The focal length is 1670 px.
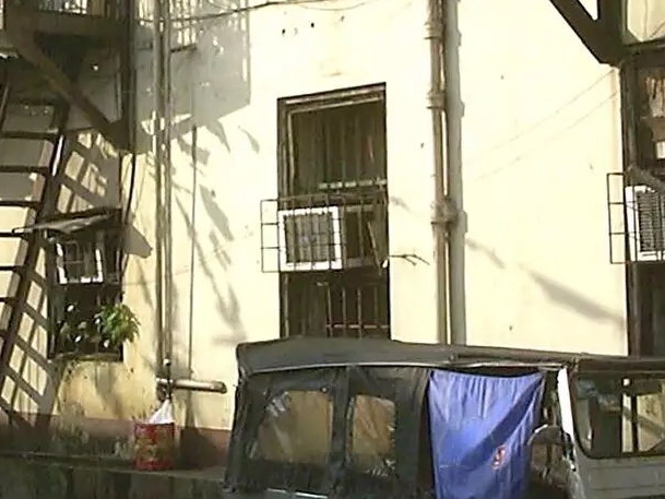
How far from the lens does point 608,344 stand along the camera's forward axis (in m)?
12.0

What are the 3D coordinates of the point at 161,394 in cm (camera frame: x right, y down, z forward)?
(-159, 134, 1550)

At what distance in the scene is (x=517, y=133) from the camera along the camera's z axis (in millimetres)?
12643

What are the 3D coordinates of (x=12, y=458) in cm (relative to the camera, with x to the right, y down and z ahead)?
(-315, 205, 1639)

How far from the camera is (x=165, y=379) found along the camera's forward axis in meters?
15.5

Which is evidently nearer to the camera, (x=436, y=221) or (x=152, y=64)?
(x=436, y=221)

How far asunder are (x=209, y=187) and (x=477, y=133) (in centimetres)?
328

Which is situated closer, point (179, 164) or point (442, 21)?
point (442, 21)

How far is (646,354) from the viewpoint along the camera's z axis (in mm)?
11784

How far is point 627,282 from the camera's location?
11830 mm

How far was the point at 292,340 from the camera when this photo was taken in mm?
9783

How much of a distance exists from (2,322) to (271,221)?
4178 mm

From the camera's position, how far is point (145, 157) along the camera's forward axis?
1599 cm

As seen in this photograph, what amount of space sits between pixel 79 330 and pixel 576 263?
6.27 metres

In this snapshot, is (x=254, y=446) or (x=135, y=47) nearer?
(x=254, y=446)

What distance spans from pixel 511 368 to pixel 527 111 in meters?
4.58

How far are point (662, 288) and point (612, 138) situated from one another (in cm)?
111

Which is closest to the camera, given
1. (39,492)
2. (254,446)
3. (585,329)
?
(254,446)

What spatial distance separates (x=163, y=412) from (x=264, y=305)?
144 cm

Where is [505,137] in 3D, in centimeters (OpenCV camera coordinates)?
(130, -85, 1274)

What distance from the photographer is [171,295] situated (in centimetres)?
1564

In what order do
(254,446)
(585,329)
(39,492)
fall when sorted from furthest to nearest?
(39,492) → (585,329) → (254,446)

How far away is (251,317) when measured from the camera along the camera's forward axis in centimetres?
1477
